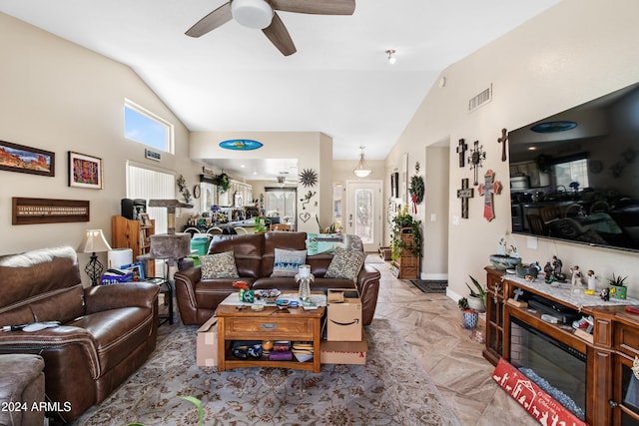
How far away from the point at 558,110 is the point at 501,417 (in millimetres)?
2399

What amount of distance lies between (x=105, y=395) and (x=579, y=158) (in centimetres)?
360

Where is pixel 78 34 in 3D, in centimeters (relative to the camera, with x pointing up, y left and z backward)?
(193, 260, -309)

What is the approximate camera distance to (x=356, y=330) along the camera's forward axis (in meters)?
2.41

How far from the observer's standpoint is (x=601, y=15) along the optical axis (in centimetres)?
204

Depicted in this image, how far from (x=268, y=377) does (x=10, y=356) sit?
1.54 m

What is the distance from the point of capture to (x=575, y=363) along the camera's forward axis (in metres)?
1.79

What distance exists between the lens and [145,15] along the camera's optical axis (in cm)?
281

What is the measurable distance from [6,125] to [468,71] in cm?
499

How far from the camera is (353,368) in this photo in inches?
94.3

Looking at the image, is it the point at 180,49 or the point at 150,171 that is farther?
the point at 150,171

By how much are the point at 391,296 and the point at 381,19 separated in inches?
139

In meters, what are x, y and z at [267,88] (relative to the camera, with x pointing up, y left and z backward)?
(2.01, 0.84, -4.61)

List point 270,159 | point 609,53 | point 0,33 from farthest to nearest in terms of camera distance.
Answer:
point 270,159 > point 0,33 > point 609,53

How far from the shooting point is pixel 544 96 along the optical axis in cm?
254

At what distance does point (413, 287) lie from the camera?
4.75 metres

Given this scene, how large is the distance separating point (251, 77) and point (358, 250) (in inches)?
120

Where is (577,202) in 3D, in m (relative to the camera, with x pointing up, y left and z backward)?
(0.08, -1.77, -1.96)

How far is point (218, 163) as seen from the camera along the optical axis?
653 cm

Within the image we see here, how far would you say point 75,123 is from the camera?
10.8 ft

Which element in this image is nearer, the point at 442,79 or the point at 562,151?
the point at 562,151

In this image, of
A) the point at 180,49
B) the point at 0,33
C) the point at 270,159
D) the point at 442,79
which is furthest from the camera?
the point at 270,159

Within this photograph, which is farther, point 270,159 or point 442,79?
point 270,159
